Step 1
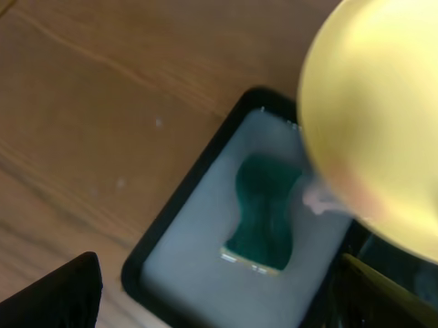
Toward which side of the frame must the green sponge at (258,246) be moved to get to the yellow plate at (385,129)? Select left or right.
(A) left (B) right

(B) right

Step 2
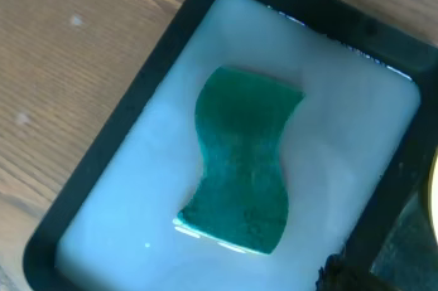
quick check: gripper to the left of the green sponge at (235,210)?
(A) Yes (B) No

(A) Yes

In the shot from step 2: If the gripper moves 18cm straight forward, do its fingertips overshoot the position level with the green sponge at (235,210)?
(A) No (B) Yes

(B) Yes

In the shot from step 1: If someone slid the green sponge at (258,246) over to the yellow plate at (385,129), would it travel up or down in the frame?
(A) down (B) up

(B) up

